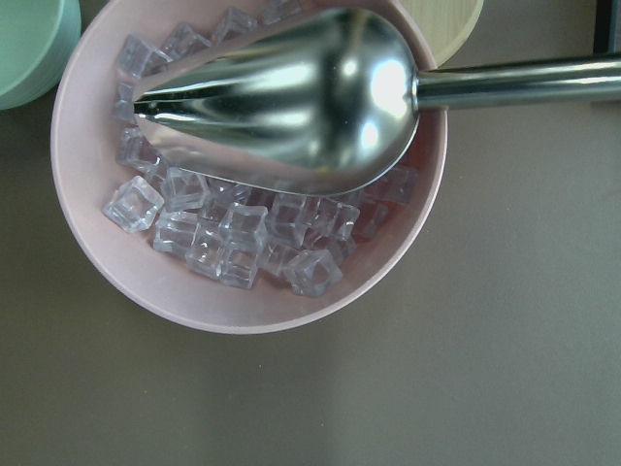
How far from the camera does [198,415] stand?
1.022 feet

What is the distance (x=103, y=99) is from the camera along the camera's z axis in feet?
0.847

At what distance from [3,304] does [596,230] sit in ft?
1.374

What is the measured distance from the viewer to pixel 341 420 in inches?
11.97

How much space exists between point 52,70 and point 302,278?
0.769 ft

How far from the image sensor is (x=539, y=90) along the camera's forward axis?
0.190m

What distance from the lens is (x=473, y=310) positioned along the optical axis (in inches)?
11.87

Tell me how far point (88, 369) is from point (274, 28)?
0.858ft

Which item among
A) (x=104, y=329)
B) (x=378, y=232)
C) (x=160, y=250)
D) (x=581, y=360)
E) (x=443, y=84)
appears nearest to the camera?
(x=443, y=84)

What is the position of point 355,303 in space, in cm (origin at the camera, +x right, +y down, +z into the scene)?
(3.0, 4.9, 30.8)

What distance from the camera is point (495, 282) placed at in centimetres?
30.1

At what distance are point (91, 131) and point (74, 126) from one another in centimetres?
1.0

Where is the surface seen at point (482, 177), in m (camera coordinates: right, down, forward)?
(0.116, -0.037, 0.306)

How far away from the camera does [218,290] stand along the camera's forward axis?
10.25 inches

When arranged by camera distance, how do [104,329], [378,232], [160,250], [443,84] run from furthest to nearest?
[104,329] → [160,250] → [378,232] → [443,84]

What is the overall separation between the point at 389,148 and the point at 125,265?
150 millimetres

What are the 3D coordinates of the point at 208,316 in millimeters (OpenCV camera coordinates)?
(-53, 43, 231)

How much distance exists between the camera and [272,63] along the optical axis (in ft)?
0.697

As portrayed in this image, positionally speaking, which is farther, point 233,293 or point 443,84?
point 233,293

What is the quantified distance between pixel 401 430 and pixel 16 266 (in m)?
0.298

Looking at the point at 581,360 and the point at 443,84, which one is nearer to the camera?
the point at 443,84

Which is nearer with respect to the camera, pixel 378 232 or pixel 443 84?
pixel 443 84

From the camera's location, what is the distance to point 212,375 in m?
0.312
